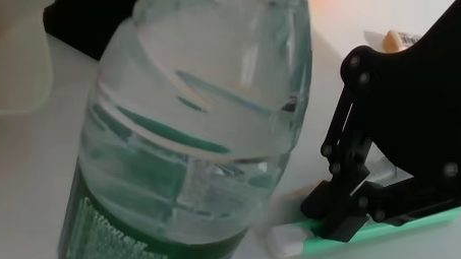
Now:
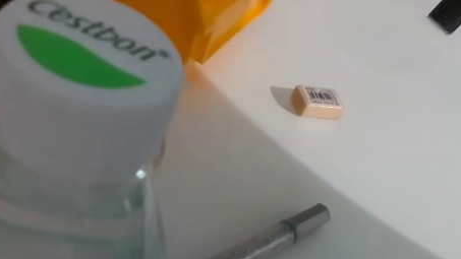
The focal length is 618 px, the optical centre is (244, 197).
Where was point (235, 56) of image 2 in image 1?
[331, 1]
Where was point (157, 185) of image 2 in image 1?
hidden
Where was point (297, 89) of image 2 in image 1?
[390, 34]
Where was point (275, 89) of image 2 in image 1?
[367, 34]
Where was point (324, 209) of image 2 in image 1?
hidden
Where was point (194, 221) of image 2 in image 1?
hidden
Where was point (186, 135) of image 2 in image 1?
hidden
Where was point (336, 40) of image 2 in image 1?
out of view
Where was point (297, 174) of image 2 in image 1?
hidden
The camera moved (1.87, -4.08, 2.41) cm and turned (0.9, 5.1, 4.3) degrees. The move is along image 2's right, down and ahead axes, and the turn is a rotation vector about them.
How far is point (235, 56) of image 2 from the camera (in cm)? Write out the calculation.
In image 1: (331, 1)
Lens distortion: small
Without the rotation = (331, 1) rotated by (-0.9, -5.1, -4.3) degrees = (261, 9)
Shift in y = 9 - 56 = -47 px
Pixels from centre = 9 - 197 = -188 px
Depth = (focal length · move down - pixels from centre · move ahead) / shift = (618 · (-4.08) - (-188) · 2.41) / (-47) = (-2521.44 - (-453.08)) / (-47) = -2068.36 / (-47) = 44.0 cm
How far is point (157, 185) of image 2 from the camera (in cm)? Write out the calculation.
In image 1: hidden, so can't triangulate
Estimated depth ≈ 33.5 cm
